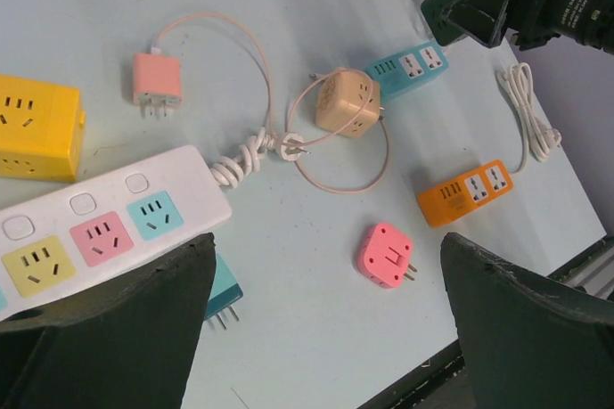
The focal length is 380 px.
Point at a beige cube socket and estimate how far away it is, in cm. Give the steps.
Pixel: (346, 90)
Edges: (319, 96), (380, 111)
Apparent span = √((380 - 319)² + (111 - 96)²) = 63 px
True span ≈ 7.2 cm
Distance from the camera = focal length · true span / apparent span = 380 · 7.2 / 63 = 43.4 cm
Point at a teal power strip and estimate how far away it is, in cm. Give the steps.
Pixel: (408, 69)
Edges: (399, 53), (416, 87)
Apparent span = √((416 - 399)² + (87 - 53)²) = 38 px
True span ≈ 5.2 cm
Distance from the camera = focal length · true span / apparent span = 380 · 5.2 / 38 = 52.0 cm
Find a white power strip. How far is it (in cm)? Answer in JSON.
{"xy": [38, 250], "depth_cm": 27.0}
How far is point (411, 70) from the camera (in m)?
0.53
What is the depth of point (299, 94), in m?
0.47
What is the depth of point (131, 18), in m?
0.40
